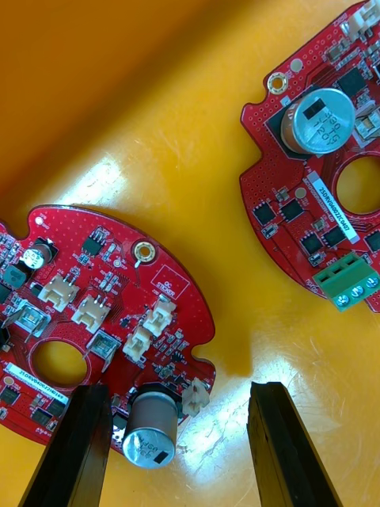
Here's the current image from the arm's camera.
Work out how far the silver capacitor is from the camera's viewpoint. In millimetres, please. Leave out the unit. 87
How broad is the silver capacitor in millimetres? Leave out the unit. 15
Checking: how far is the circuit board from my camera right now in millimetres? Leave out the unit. 95
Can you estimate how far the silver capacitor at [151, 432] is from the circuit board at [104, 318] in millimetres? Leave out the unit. 35
